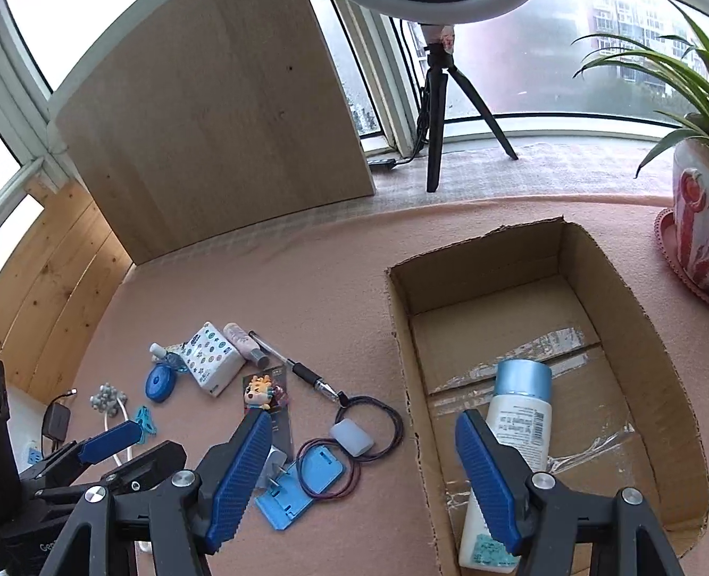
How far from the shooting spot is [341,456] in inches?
9.30

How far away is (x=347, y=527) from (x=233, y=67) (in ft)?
1.733

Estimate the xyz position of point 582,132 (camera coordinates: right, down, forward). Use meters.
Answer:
(0.380, -0.281, 0.415)

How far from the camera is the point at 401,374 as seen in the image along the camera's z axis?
267mm

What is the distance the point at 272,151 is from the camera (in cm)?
43.3

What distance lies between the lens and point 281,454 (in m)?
0.246

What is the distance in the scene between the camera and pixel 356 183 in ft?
1.472

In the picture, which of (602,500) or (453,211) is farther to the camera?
(453,211)

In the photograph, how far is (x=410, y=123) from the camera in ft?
1.561

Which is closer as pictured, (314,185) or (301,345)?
(301,345)

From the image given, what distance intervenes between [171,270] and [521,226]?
55.8cm

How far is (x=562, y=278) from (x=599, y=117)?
418 mm

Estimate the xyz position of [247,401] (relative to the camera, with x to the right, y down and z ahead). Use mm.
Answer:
(-100, 102, 279)

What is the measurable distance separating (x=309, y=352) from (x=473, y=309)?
0.524 ft

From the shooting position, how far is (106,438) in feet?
0.616

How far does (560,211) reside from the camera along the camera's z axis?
12.75 inches

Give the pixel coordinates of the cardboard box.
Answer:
[408, 360]

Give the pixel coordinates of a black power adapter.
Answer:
(54, 419)

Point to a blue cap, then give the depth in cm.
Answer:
[524, 379], 19.7 cm

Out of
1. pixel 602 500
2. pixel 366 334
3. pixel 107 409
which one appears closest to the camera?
pixel 602 500
